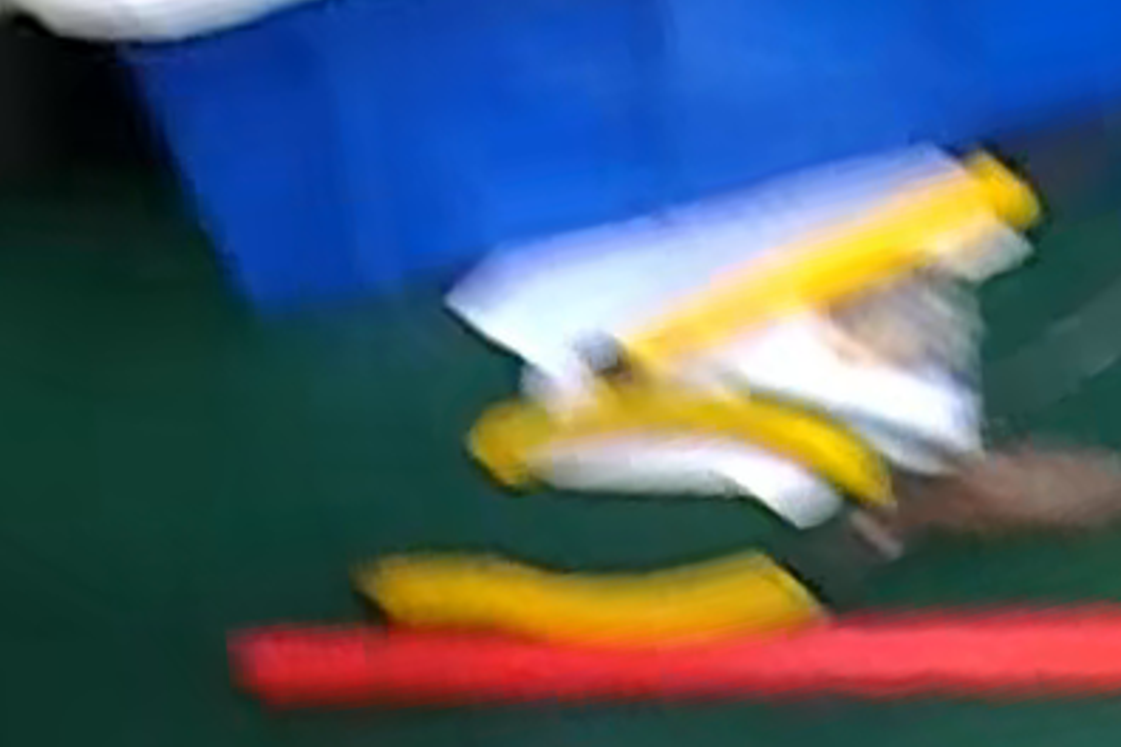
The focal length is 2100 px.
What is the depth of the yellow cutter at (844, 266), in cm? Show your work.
Edges: (598, 356), (1032, 188)
Actual size parallel to the image plane ≈ 8.4 cm
Size in the image = √((1032 - 598)² + (356 - 188)²) = 465 px
Depth = focal length · actual size / size in the image = 2100 · 8.4 / 465 = 37.9 cm
